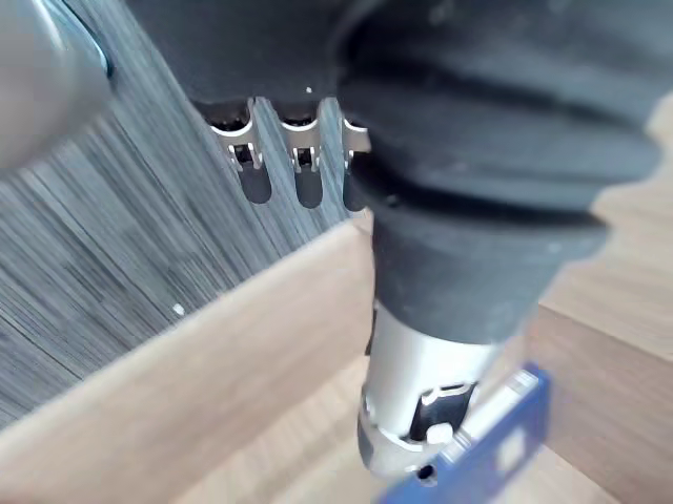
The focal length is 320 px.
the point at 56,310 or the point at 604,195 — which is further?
the point at 56,310

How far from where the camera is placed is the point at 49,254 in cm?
49.9

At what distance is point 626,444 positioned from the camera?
395 millimetres

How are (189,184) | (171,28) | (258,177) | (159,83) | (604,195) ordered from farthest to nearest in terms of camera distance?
(189,184), (159,83), (604,195), (258,177), (171,28)

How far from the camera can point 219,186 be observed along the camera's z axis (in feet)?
1.955

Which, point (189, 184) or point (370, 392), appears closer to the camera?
point (370, 392)

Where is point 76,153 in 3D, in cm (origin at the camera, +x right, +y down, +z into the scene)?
(-40.5, -16.0, 47.6)

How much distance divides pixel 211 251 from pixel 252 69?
631 mm

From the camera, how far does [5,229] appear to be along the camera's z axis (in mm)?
461

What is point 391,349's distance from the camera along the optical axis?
8.9 cm

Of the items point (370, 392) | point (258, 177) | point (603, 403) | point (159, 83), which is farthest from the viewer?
point (159, 83)

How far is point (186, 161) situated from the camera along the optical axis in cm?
55.6

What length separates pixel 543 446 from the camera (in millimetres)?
546

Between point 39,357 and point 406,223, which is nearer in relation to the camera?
point 406,223

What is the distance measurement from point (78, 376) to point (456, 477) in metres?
0.649

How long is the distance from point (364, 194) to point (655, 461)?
0.530 meters

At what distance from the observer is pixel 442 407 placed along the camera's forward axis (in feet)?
0.345

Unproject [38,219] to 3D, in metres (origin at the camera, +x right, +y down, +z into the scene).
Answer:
(-0.464, -0.061, 0.478)

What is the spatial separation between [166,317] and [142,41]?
464mm

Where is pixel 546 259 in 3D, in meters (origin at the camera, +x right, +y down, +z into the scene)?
(0.039, 0.000, 0.063)

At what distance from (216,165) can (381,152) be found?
592 millimetres

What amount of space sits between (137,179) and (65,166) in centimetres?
9.1

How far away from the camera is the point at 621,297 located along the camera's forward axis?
311 millimetres
